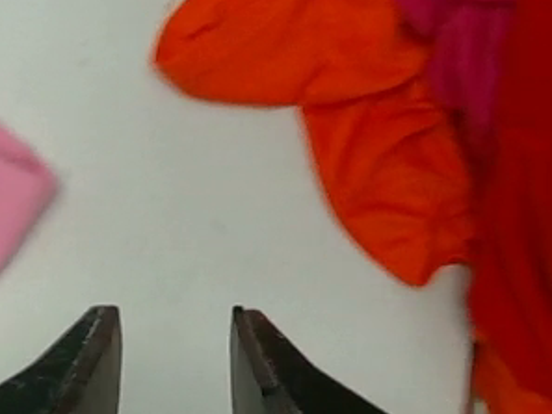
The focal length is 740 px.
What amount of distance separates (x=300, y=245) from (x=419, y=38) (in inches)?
5.62

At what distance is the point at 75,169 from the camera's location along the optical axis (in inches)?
15.36

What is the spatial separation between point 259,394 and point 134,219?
0.313 metres

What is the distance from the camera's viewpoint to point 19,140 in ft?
1.246

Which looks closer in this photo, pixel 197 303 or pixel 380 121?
pixel 197 303

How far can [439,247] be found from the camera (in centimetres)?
45.8

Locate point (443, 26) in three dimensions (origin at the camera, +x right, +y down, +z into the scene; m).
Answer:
(0.096, -0.105, 0.446)

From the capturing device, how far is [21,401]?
89mm

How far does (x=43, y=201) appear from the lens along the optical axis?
15.00 inches

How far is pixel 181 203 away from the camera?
0.411m

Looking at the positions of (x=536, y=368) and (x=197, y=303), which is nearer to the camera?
(x=197, y=303)

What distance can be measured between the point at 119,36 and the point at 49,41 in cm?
4.0

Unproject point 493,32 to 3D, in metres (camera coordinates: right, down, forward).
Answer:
(0.120, -0.098, 0.431)

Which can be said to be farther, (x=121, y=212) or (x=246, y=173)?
(x=246, y=173)

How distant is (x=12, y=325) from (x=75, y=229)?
0.061m

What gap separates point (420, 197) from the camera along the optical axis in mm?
460

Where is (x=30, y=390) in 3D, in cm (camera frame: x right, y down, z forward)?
(-3.3, 2.5, 9.4)

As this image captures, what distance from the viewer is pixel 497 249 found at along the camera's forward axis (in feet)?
1.488

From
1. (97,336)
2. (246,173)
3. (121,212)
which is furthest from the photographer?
(246,173)

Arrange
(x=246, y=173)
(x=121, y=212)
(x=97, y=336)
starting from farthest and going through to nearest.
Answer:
(x=246, y=173) > (x=121, y=212) > (x=97, y=336)

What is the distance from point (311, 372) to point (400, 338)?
0.357m

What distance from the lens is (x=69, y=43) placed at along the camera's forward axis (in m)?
0.398

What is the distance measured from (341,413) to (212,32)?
35.8cm
